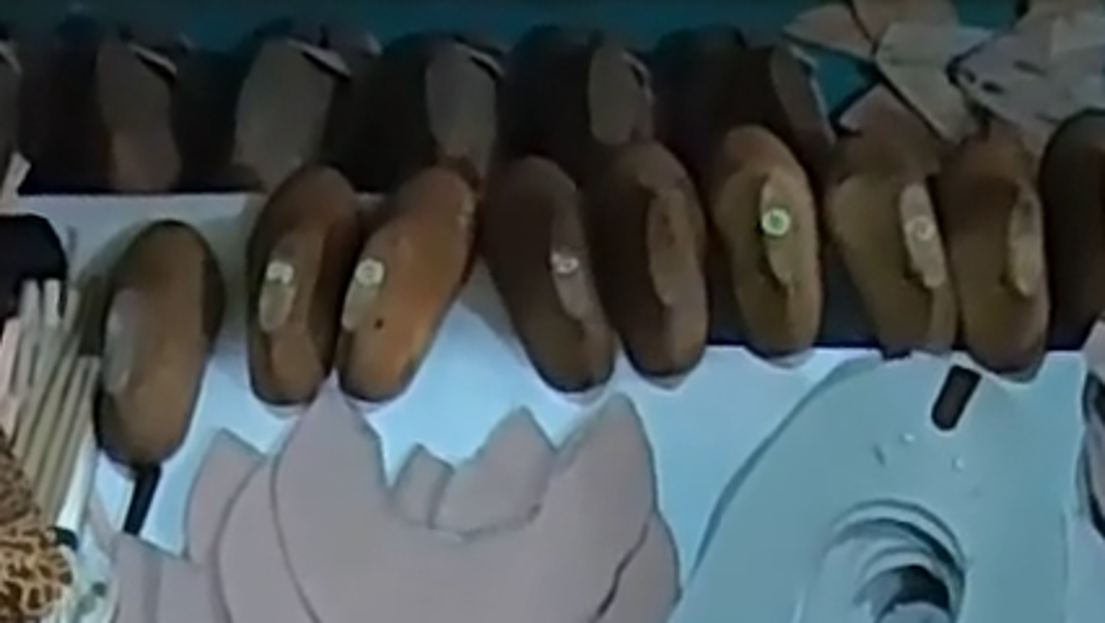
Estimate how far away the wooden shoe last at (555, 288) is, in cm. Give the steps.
Edges: (514, 159), (572, 392)
Real span ≈ 11.4 cm
Apparent span = √((572 − 514)² + (392 − 159)²) = 240 px
Focal length ≈ 1690 px
Depth = focal length × real span ÷ apparent span = 1690 × 11.4 ÷ 240 = 80.3 cm
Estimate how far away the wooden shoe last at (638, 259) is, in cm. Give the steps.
Edges: (635, 140), (667, 378)
Real span ≈ 11.5 cm
Apparent span = √((667 − 635)² + (378 − 140)²) = 240 px
Depth = focal length × real span ÷ apparent span = 1690 × 11.5 ÷ 240 = 81.0 cm
